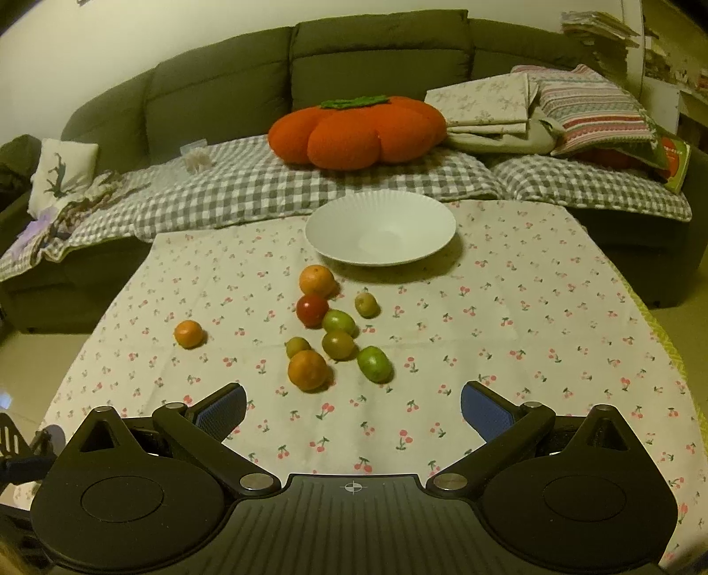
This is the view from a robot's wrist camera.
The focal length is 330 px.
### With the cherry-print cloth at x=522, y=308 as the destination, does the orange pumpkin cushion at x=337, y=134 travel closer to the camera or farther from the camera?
Closer.

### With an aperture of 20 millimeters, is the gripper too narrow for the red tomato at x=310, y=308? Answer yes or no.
Yes.

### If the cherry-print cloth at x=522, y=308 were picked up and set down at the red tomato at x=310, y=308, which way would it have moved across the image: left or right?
Left.

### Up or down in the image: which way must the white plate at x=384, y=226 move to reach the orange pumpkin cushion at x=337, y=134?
Up.

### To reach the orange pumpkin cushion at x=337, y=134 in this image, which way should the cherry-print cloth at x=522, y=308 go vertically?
Up.

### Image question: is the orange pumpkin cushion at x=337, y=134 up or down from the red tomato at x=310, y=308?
Up.

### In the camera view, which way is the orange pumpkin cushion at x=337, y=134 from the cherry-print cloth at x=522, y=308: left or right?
Left.

